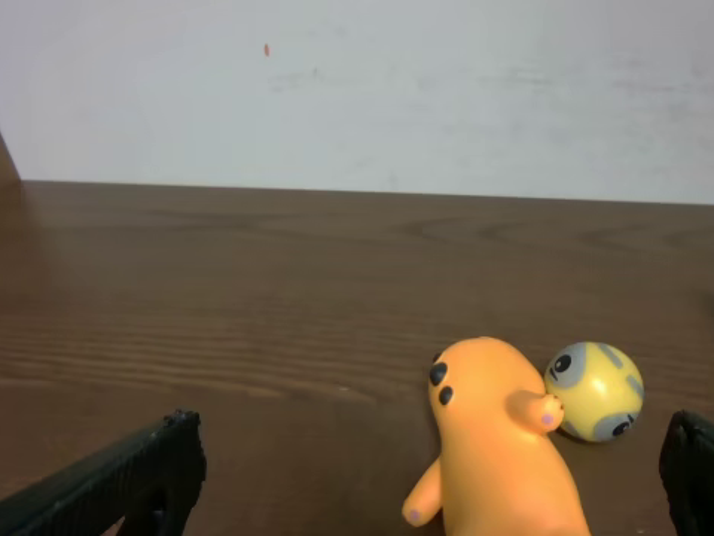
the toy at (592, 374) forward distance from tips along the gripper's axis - 15.5 centimetres.
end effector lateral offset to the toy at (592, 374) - 9.8 centimetres right.
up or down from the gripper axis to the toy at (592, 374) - Down.
